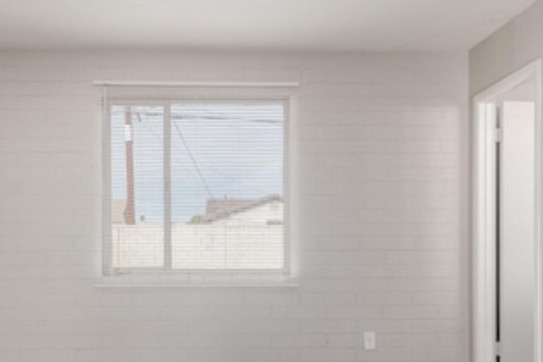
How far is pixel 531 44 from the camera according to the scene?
4.00 meters

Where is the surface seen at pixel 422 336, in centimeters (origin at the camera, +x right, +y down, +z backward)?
(116, 121, -468)

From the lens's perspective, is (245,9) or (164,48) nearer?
(245,9)

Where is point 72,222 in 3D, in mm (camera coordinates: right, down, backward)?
(-1529, 317, -4485)

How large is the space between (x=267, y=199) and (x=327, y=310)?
974 mm

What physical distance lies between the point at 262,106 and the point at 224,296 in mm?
1505

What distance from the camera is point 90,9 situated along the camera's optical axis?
384 centimetres

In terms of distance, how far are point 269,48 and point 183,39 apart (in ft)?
2.19

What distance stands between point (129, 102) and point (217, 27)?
37.6 inches

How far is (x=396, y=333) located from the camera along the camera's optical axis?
466cm

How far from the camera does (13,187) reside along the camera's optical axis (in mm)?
4463

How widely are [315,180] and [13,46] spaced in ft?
8.21

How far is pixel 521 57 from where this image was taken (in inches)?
162

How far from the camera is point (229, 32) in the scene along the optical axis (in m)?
4.32

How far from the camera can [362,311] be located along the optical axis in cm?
465

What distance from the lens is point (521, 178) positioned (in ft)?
15.1

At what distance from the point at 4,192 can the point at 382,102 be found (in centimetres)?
299

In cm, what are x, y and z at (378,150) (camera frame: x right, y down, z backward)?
(81, -22, -478)

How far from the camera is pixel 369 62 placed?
4.86 metres

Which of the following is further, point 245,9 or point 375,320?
point 375,320
